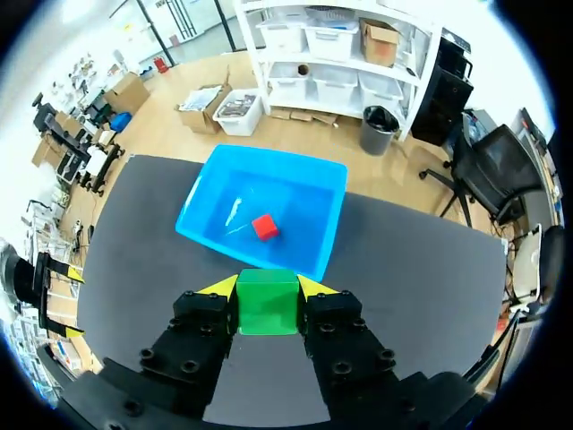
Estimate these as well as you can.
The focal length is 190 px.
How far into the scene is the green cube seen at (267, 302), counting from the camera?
From where the picture was taken, the green cube seen at (267, 302) is about 3.7 inches away.
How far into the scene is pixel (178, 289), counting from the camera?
From where the picture was taken, pixel (178, 289) is about 11.5 inches away.
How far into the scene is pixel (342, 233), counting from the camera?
From where the picture was taken, pixel (342, 233) is about 11.3 inches away.
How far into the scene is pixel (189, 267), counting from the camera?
From where the picture was taken, pixel (189, 267) is about 12.0 inches away.
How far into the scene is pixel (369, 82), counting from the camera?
From where the picture was taken, pixel (369, 82) is about 37.5 inches away.
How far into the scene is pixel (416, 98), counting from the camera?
From where the picture was taken, pixel (416, 98) is about 31.2 inches away.
